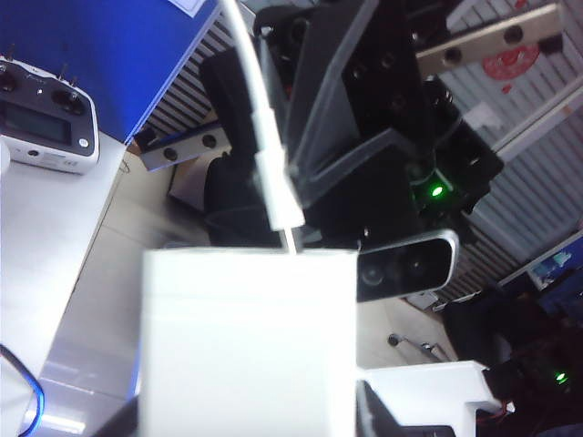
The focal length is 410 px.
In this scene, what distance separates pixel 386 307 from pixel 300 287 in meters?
2.69

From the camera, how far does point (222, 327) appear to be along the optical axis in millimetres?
84

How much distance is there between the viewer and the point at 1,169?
1.475 ft

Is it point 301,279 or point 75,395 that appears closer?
point 301,279

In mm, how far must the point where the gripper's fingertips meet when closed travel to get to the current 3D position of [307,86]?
77

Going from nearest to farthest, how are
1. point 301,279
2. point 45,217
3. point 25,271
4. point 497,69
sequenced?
point 301,279 → point 25,271 → point 45,217 → point 497,69

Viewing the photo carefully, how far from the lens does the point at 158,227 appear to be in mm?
1816

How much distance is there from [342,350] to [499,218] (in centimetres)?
285.1

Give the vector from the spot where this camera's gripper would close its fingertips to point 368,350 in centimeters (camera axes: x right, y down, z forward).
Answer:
(37.5, 65.4, 209.8)

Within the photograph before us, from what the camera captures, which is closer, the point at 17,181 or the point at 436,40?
the point at 436,40

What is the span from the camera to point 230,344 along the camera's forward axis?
84 millimetres

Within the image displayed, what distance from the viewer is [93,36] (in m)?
0.60

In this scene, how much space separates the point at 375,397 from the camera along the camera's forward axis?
0.302ft

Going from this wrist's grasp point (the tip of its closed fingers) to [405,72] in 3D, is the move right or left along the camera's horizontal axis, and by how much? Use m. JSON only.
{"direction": "right", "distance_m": 0.046}

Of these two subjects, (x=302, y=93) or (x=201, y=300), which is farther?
(x=302, y=93)

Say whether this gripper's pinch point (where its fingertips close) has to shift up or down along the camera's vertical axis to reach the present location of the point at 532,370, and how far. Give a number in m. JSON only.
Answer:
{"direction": "down", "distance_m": 0.222}

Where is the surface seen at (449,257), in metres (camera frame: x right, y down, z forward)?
(0.066, 0.017, 0.183)

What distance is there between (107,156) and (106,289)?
930mm

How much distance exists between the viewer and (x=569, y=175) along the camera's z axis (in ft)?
8.02

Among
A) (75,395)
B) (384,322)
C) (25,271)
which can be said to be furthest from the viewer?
(384,322)

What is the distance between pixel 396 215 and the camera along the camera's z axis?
0.621ft

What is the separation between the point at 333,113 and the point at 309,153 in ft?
0.08

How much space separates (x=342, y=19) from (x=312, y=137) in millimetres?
50

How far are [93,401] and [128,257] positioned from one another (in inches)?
21.96

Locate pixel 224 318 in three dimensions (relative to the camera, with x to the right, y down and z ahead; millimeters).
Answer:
(-15, 20, 83)

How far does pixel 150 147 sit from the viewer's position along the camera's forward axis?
188mm

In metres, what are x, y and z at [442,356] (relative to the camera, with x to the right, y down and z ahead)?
(0.891, 0.854, 2.589)
